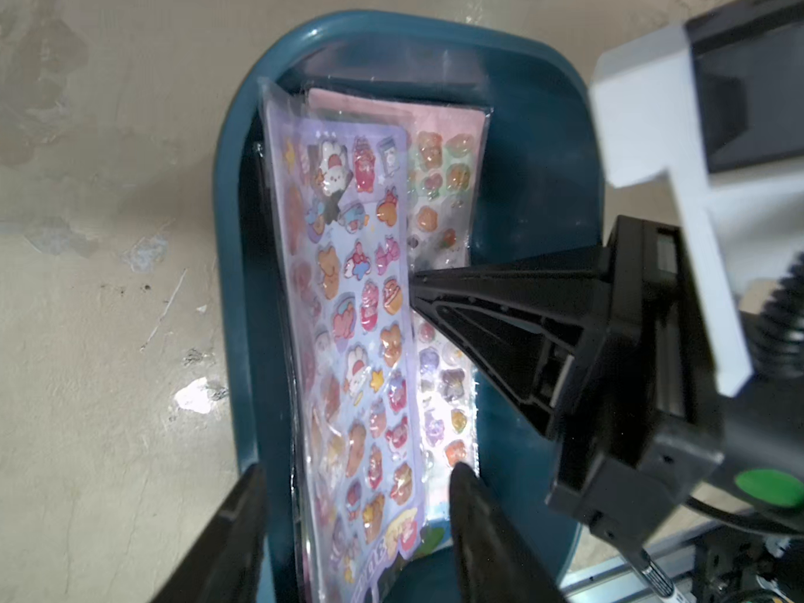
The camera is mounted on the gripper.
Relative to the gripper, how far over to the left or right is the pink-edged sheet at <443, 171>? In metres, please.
0.040 m to the right
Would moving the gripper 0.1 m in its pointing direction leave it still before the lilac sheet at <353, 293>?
nope
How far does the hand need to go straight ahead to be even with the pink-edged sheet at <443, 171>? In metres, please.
around 0.124 m
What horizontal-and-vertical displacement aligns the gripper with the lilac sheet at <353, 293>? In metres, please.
0.003 m to the left, then 0.003 m up
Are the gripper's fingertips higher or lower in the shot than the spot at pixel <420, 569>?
higher
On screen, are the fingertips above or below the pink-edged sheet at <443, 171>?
below
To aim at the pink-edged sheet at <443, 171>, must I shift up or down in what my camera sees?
up
